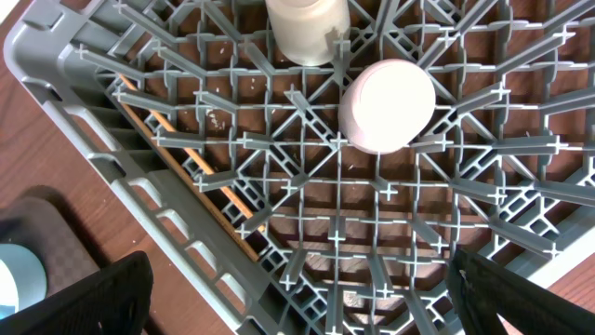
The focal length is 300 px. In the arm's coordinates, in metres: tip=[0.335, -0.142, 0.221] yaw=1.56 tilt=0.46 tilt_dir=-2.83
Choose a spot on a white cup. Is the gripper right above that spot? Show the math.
White cup: at (387, 105)
Where the gripper would land: (328, 200)
Gap right in the picture ≈ 0.044 m
Gap up in the picture ≈ 0.077 m
Picture right, in the arm's axes = (cos(yaw), sin(yaw)) = (cos(1.56), sin(1.56)) = (0.011, 1.000)
Picture up, in the arm's axes = (-sin(yaw), cos(yaw)) = (-1.000, 0.011)
Move = gap right · picture right + gap up · picture up = 0.044 · (0.011, 1.000) + 0.077 · (-1.000, 0.011) = (-0.077, 0.045) m
Target = tip + move = (0.335, -0.142) + (-0.077, 0.045) = (0.258, -0.097) m
Distance to move = √((-0.077)² + 0.045²) = 0.089 m
Lined up (within 0.02 m)? 0.089 ≥ 0.02, so no
